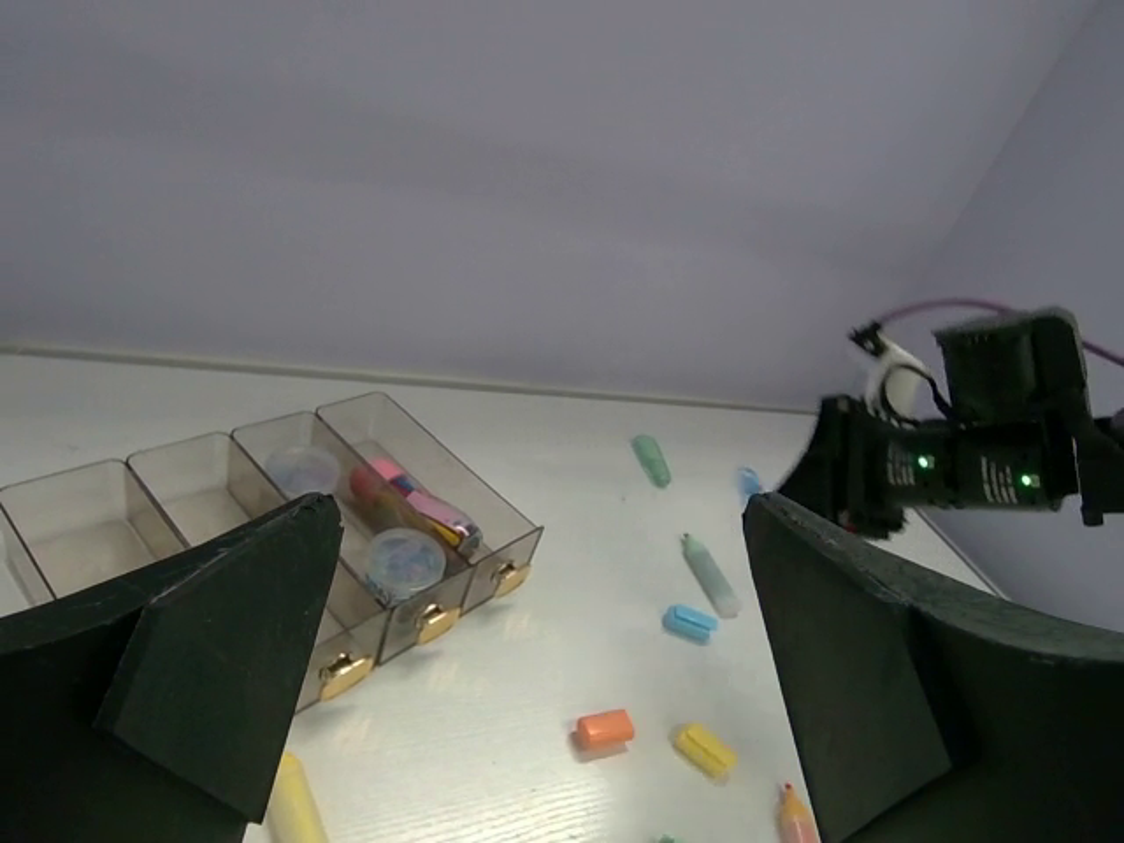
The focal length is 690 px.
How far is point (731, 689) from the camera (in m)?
0.585
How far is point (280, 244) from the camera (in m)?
0.704
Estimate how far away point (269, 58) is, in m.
0.600
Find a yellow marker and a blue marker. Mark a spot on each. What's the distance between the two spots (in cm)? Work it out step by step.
Yellow marker: at (696, 742), depth ≈ 51.6 cm
Blue marker: at (685, 622), depth ≈ 61.4 cm
Offset in the image plane ≈ 6.4 cm
Depth offset = 61.4 - 51.6 = 9.8 cm
Distance = √(offset in the image plane² + depth offset²) = √(6.4² + 9.8²) = 11.7 cm
